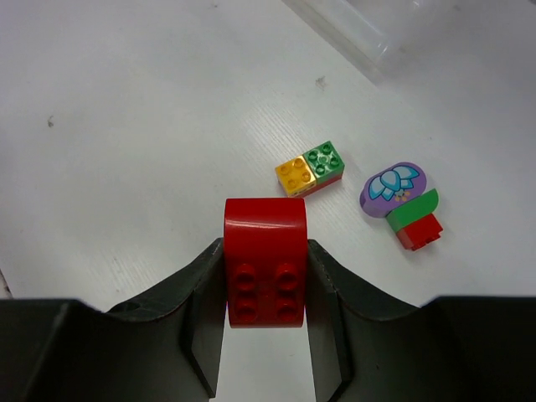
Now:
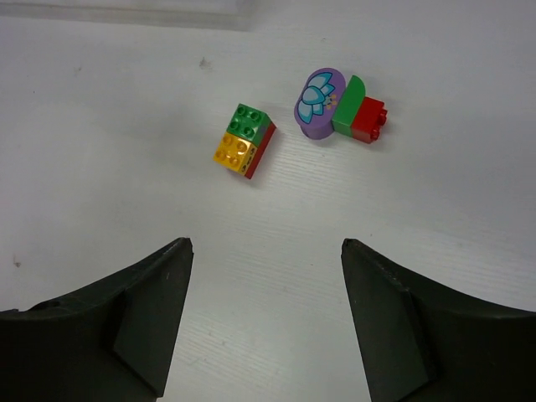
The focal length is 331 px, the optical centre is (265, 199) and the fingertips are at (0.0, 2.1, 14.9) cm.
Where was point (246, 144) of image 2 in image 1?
[311, 177]
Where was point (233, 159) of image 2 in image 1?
[292, 181]
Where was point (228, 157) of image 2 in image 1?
[289, 176]
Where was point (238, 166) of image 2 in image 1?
[292, 190]
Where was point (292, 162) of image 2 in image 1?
[334, 216]
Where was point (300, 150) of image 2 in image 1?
[347, 211]
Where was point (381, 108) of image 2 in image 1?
[437, 232]
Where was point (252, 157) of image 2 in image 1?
[307, 189]
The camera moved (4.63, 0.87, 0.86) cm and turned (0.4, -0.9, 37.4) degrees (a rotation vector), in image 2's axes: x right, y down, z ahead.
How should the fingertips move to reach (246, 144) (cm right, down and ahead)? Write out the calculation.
Same point in image 1: (311, 177)
Lens distortion: small
With the camera's turn undone = (311, 177) rotated by (-0.4, 0.9, -37.4) degrees = (294, 154)
Shift in x = 294 - 246 = 48 px
Pixels from centre = 294 - 265 = 29 px
Depth = (focal length * move right - pixels from centre * move ahead) / shift = (331 * 4.63 - 29 * 0.86) / 48 = (1532.53 - 24.94) / 48 = 1507.59 / 48 = 31.4 cm
Right of the camera = (x - centre x) * depth / focal length = (246 - 265) * 31.4 / 331 = -1.8 cm
Down from the camera = (y - centre y) * depth / focal length = (144 - 199) * 31.4 / 331 = -5.2 cm
Offset = (right, down, depth) - fingertips = (-1.8, -5.2, 31.4) - (0.0, 2.1, 14.9) = (-1.8, -7.3, 16.5) cm
Is that point where the fingertips would close? no
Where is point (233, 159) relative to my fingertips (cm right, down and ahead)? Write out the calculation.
Same point in image 1: (292, 181)
Lens distortion: small
With the camera's turn undone = (292, 181) rotated by (-0.4, 0.9, -37.4) degrees = (281, 169)
Shift in x = 281 - 233 = 48 px
Pixels from centre = 281 - 265 = 16 px
Depth = (focal length * move right - pixels from centre * move ahead) / shift = (331 * 4.63 - 16 * 0.86) / 48 = (1532.53 - 13.76) / 48 = 1518.77 / 48 = 31.6 cm
Right of the camera = (x - centre x) * depth / focal length = (233 - 265) * 31.6 / 331 = -3.1 cm
Down from the camera = (y - centre y) * depth / focal length = (159 - 199) * 31.6 / 331 = -3.8 cm
Offset = (right, down, depth) - fingertips = (-3.1, -3.8, 31.6) - (0.0, 2.1, 14.9) = (-3.1, -5.9, 16.7) cm
Is that point where the fingertips would close? no
